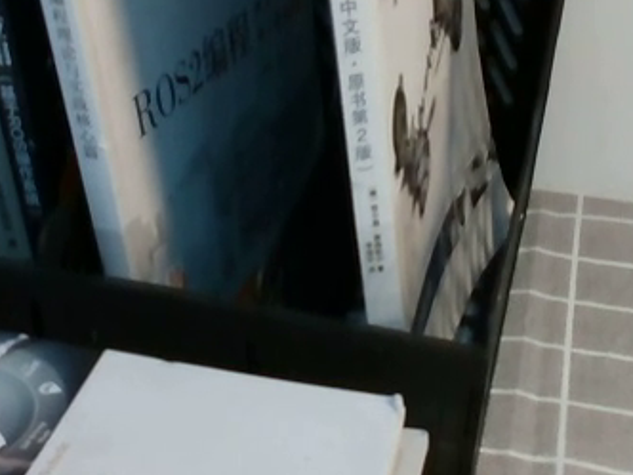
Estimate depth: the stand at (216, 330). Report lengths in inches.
16 inches, roughly.
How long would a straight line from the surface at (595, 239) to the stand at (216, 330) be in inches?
That's roughly 11 inches.
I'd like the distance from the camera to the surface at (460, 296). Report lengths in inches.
It's roughly 21 inches from the lens.
